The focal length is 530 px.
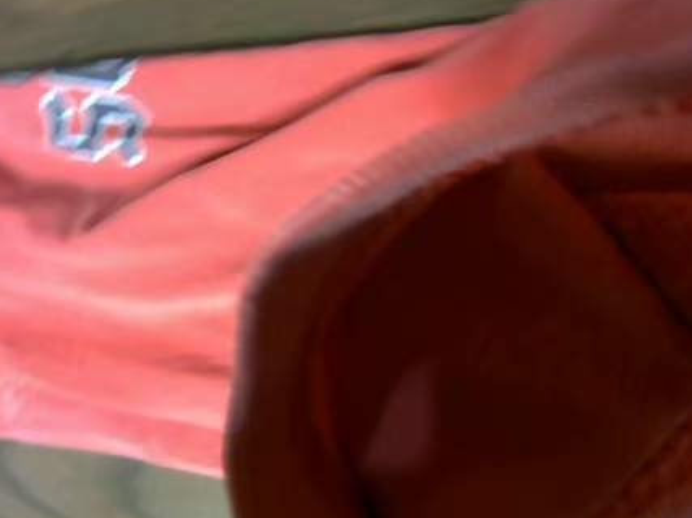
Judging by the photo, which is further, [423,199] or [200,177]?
[200,177]

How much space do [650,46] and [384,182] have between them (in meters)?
0.09

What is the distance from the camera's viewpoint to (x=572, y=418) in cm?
15.1

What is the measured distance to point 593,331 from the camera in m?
0.15

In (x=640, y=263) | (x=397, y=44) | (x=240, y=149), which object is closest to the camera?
(x=640, y=263)

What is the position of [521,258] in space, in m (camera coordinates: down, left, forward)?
(0.000, -0.054, 0.158)

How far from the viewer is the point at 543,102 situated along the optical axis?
150mm

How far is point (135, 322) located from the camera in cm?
22.8

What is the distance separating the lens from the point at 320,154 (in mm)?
184

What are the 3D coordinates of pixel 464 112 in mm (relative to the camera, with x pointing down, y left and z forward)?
(-46, -38, 163)

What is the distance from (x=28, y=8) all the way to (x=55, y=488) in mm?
236

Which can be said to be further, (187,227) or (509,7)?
(187,227)

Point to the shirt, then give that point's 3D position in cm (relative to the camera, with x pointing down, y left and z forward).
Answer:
[127, 287], at (1.1, 8.9, 22.4)

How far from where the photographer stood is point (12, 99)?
24.8cm

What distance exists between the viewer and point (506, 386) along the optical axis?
0.524ft

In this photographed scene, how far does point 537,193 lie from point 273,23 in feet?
0.37

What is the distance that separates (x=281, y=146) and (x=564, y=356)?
11.8 centimetres

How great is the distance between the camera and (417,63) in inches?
6.70
